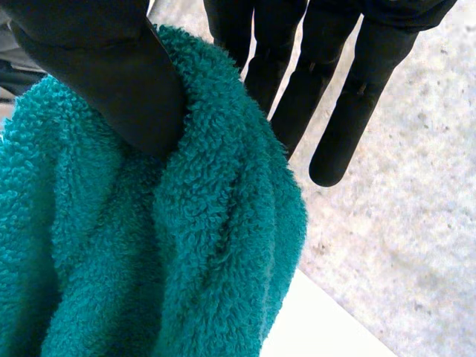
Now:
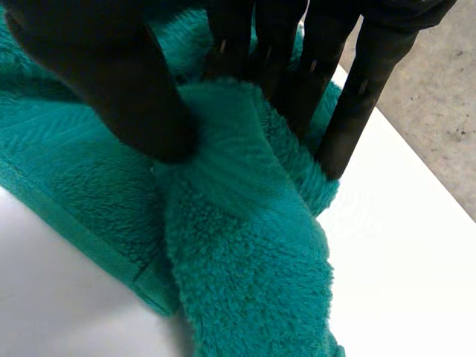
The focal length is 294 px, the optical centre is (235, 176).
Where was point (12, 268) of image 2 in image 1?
out of view
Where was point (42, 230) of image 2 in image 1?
out of view
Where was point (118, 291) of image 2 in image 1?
out of view
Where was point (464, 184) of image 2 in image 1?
[337, 288]
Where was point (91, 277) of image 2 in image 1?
out of view
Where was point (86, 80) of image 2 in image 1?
on the gripper
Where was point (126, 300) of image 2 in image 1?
out of view
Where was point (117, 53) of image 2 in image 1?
on the gripper
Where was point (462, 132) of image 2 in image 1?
[323, 247]
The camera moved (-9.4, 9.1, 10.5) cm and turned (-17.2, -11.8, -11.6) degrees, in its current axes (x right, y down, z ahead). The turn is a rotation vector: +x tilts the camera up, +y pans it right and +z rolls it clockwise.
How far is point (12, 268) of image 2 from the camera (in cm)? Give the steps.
Match in image 1: out of view, so can't triangulate
Depth by eye: about 9.0 cm
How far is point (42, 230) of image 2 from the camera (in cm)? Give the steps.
Match in image 1: out of view, so can't triangulate
Depth by eye: about 9.9 cm
